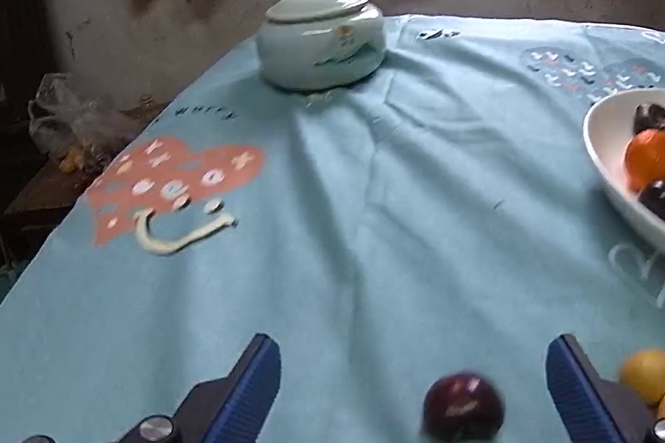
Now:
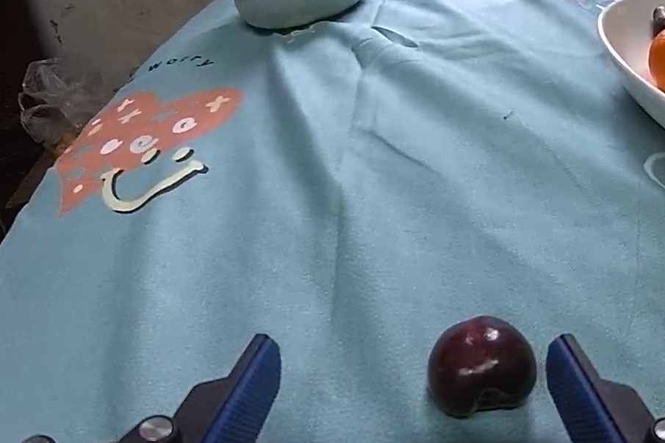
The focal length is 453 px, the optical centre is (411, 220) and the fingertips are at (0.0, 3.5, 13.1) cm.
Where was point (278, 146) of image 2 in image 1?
[301, 212]
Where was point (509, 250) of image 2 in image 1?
[490, 320]
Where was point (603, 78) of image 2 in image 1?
[584, 171]
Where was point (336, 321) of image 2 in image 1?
[352, 368]
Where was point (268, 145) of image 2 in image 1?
[292, 210]
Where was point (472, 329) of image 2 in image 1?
[458, 379]
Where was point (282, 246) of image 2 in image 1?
[305, 302]
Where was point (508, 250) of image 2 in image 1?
[488, 320]
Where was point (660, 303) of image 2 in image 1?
[606, 369]
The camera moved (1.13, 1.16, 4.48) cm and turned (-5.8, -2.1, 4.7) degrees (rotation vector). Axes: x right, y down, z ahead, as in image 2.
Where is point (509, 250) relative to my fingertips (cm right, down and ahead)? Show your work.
Same point in image 1: (490, 320)
Lens distortion: too large to triangulate
Depth by eye ≈ 16.9 cm
Right of the camera = (x - centre x) × depth / focal length = (509 - 411) × 16.9 / 453 = 3.7 cm
Down from the camera = (y - centre y) × depth / focal length = (250 - 220) × 16.9 / 453 = 1.1 cm
Offset = (right, down, depth) - fingertips = (3.7, 1.1, 16.9) - (0.0, 3.5, 13.1) = (3.7, -2.4, 3.8) cm
Is that point where the fingertips would close? no
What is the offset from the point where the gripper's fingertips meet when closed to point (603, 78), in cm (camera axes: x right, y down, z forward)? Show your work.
Same point in image 1: (584, 171)
Lens distortion: too large to triangulate
Depth by eye ≈ 24.8 cm
Right of the camera ≈ 11.7 cm
Down from the camera ≈ -8.6 cm
Offset = (right, down, depth) - fingertips = (11.7, -8.6, 24.8) - (0.0, 3.5, 13.1) = (11.7, -12.1, 11.7) cm
Is that point where the fingertips would close? no
